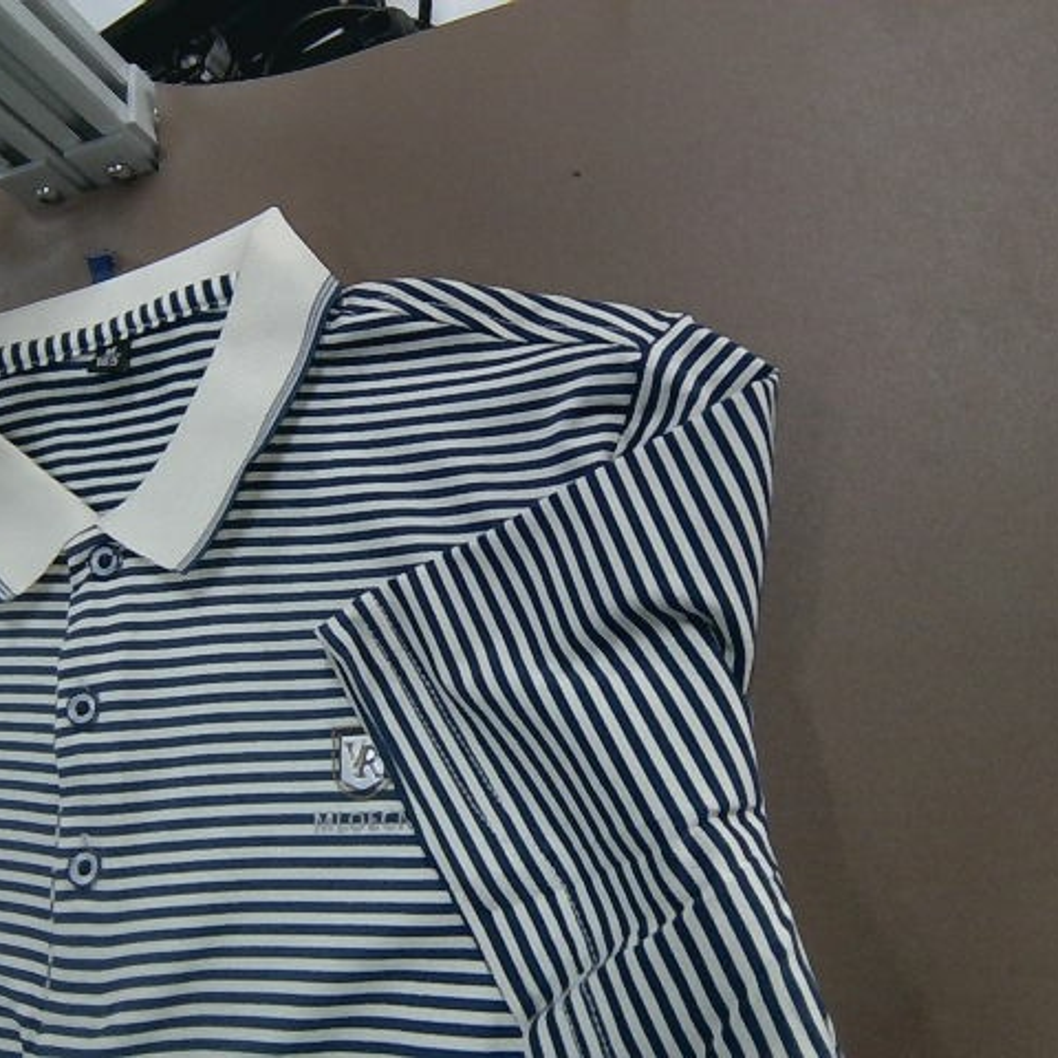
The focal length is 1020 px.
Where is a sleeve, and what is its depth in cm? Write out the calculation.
Pixel: (543, 677)
Edges: (363, 720), (745, 687)
Span in the image = sqrt((745 - 363)**2 + (720 - 687)**2) = 383 px
Physical span ~ 11.2 cm
Depth = focal length * physical span / span in the image = 1020 * 11.2 / 383 = 29.8 cm
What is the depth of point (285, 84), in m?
0.387
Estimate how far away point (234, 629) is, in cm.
33.0
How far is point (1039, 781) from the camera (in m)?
0.250
